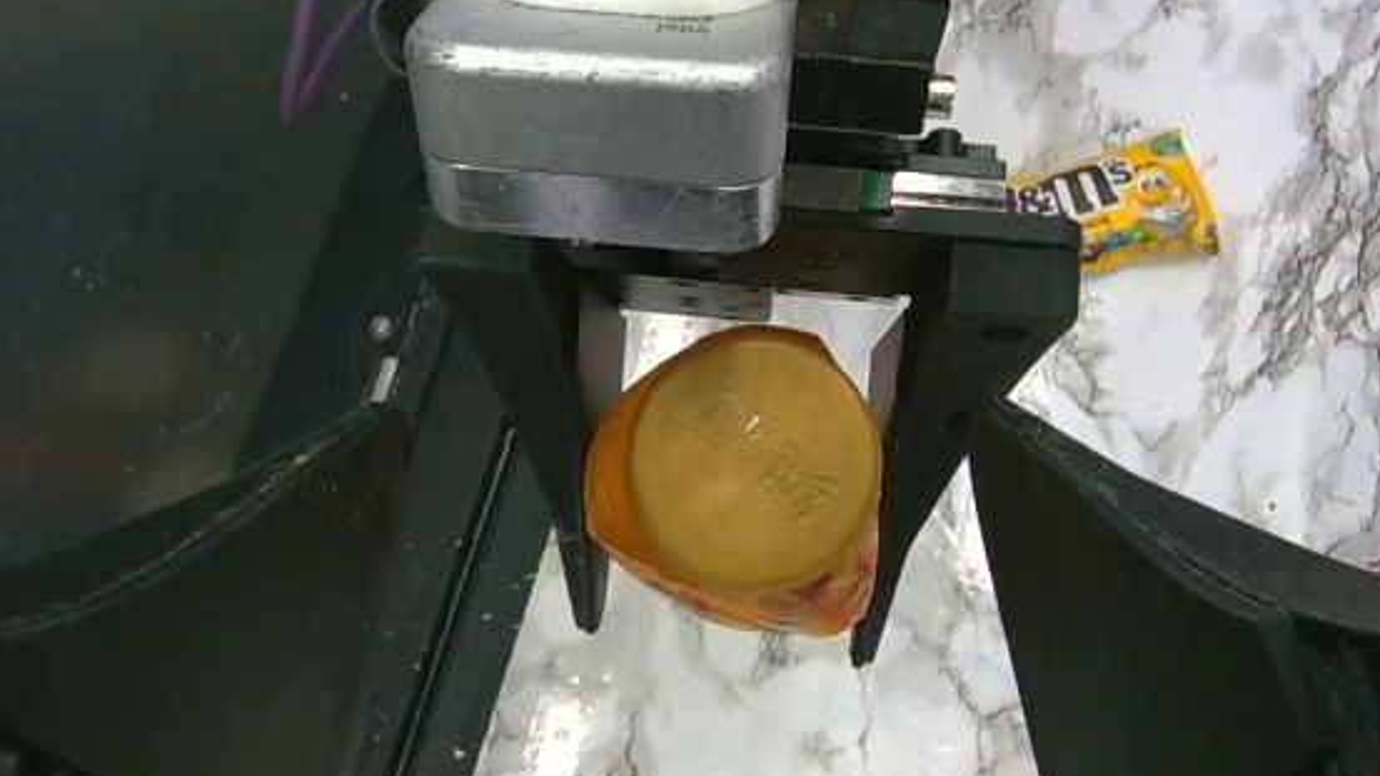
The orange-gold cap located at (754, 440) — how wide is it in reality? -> 39 millimetres
